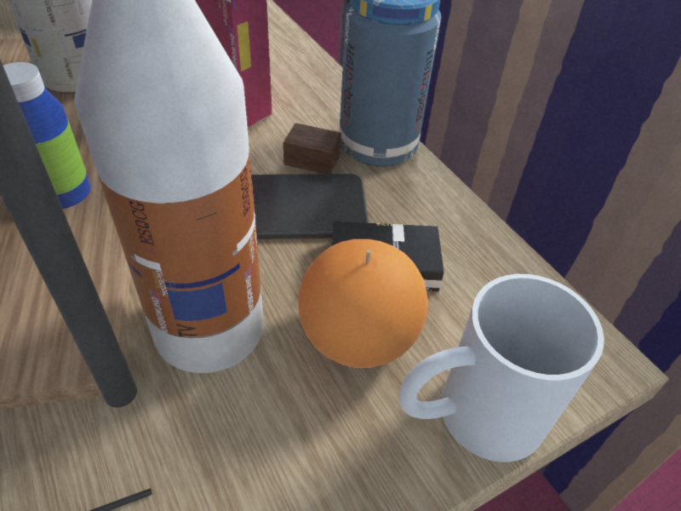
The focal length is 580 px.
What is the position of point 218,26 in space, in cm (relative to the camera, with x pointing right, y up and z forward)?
(-10.6, 19.8, 50.0)

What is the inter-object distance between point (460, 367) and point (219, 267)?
0.14 meters

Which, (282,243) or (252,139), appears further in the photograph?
(252,139)

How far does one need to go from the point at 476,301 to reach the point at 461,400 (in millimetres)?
63

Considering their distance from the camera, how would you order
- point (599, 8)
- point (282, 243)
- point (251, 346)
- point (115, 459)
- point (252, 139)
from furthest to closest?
1. point (599, 8)
2. point (252, 139)
3. point (282, 243)
4. point (251, 346)
5. point (115, 459)

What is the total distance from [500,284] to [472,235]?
0.16 m

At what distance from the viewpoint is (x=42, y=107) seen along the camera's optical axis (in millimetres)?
402

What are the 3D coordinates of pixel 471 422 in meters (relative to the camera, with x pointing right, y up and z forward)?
(0.075, -0.096, 0.333)

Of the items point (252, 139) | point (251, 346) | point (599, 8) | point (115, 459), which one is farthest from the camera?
point (599, 8)

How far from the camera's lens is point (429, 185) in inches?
20.48

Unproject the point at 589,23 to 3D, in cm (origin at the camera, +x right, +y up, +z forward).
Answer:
(27.7, 25.8, 64.4)

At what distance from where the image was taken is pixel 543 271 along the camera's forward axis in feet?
1.50

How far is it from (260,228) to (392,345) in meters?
0.17

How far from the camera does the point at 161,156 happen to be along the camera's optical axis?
0.822 feet

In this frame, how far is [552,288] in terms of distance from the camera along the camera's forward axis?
322mm

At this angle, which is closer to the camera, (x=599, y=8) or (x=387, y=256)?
(x=387, y=256)

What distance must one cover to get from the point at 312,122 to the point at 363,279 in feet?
0.92

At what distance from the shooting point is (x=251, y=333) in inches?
14.94

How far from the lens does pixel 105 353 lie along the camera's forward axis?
12.64 inches

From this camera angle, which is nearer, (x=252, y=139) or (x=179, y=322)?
(x=179, y=322)

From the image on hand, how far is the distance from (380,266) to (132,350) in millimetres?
179

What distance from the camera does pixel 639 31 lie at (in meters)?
0.59

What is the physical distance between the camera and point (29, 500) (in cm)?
32.1
